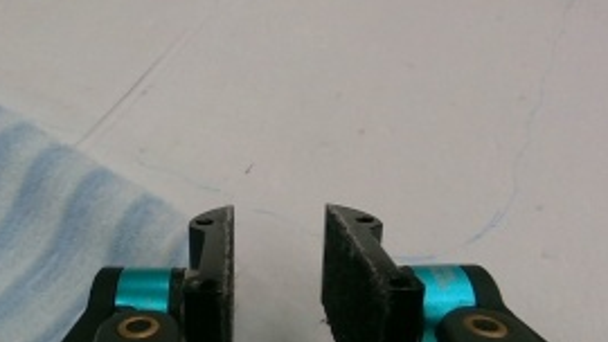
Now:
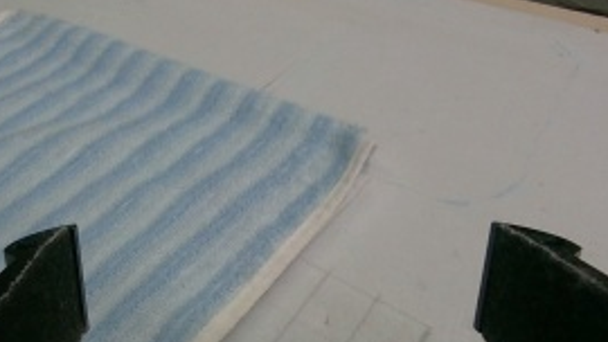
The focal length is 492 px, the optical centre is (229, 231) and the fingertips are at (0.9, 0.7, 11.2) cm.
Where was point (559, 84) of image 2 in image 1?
[551, 24]
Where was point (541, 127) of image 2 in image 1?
[530, 102]
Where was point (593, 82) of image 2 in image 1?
[597, 14]
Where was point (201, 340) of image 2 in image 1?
out of view
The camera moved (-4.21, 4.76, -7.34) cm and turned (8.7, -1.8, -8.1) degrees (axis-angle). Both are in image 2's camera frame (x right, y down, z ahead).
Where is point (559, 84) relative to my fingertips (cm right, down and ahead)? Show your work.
In image 1: (551, 24)
Lens distortion: small
Without the rotation = (551, 24) rotated by (-8.7, 1.8, 8.1) degrees = (579, 150)
Shift in y = 150 - 84 = 66 px
Pixels from centre = 150 - 231 = -81 px
Depth = (focal length * move down - pixels from centre * move ahead) / shift = (492 * 4.76 - (-81) * (-7.34)) / 66 = (2341.92 - 594.54) / 66 = 1747.38 / 66 = 26.5 cm
Right of the camera ≈ 18.1 cm
Down from the camera ≈ -8.0 cm
From the fingertips = (right, down, depth) - fingertips = (18.1, -8.0, 26.5) - (0.9, 0.7, 11.2) = (17.2, -8.7, 15.3) cm
If I closed now, would that point be between the fingertips? no
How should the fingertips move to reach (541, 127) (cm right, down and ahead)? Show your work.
In image 1: (530, 102)
Lens distortion: small
Without the rotation = (530, 102) rotated by (-8.7, 1.8, 8.1) degrees = (555, 222)
Shift in y = 222 - 127 = 95 px
Pixels from centre = 222 - 231 = -9 px
Depth = (focal length * move down - pixels from centre * move ahead) / shift = (492 * 4.76 - (-9) * (-7.34)) / 95 = (2341.92 - 66.06) / 95 = 2275.86 / 95 = 24.0 cm
Right of the camera ≈ 15.5 cm
Down from the camera ≈ -5.1 cm
From the fingertips = (right, down, depth) - fingertips = (15.5, -5.1, 24.0) - (0.9, 0.7, 11.2) = (14.6, -5.8, 12.8) cm
If I closed now, would that point be between the fingertips? no
